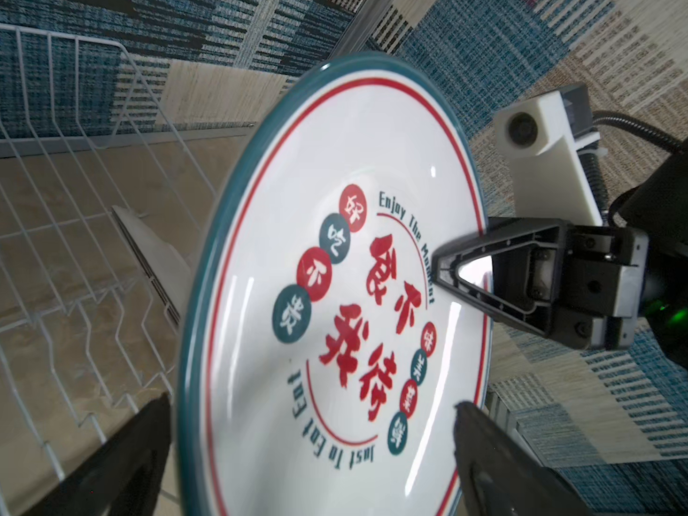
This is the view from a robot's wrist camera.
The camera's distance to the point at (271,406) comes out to 99 mm.
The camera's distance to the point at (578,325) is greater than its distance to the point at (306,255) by 87 mm.
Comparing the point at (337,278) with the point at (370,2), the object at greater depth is the point at (370,2).
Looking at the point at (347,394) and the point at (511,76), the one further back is the point at (511,76).
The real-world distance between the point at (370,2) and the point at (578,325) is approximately 632 mm.
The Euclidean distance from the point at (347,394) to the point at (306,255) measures 62 mm.
